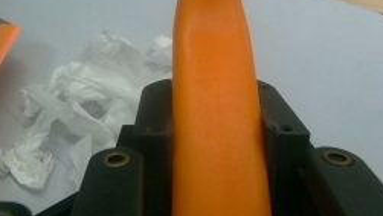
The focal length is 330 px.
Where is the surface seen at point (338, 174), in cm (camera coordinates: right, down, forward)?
(2.9, 1.3, 6.7)

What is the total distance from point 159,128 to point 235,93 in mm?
23

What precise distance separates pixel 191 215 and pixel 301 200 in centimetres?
2.6

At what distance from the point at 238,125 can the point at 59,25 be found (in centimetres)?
29.6

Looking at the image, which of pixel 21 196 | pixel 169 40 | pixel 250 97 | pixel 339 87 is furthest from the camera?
pixel 169 40

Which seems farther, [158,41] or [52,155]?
[158,41]

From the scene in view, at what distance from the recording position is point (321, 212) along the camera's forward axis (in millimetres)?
65

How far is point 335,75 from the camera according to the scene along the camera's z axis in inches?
10.78

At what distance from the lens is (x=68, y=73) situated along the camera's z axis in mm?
232

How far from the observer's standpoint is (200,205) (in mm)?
74

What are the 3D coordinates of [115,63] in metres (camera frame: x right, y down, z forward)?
(-0.054, -0.032, 0.229)

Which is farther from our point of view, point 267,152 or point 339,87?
point 339,87

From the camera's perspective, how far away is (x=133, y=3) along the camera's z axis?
34.8 cm

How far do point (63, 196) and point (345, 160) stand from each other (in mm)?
182

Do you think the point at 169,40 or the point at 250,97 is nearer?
the point at 250,97

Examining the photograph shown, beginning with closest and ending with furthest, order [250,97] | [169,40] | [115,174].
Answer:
[115,174]
[250,97]
[169,40]

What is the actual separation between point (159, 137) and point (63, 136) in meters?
0.170

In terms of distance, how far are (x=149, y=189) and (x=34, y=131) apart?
0.553 ft

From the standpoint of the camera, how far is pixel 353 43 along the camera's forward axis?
0.984 feet

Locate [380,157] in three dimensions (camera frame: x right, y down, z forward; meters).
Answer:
(0.124, 0.032, 0.224)

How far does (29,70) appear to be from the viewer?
28.2cm

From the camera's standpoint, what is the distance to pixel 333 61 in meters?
0.285

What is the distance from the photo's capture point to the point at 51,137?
0.225m
